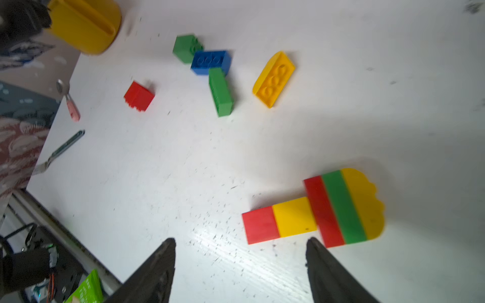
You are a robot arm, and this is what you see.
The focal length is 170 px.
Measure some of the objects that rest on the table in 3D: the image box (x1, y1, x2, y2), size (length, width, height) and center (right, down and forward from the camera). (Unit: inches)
- yellow toy block: [253, 51, 295, 108]; [2.5, 1.0, 1.4]; [1.8, -3.5, 9.2] in
- green toy block: [209, 68, 234, 117]; [2.6, 1.1, 1.4]; [-1.2, -3.3, 10.4] in

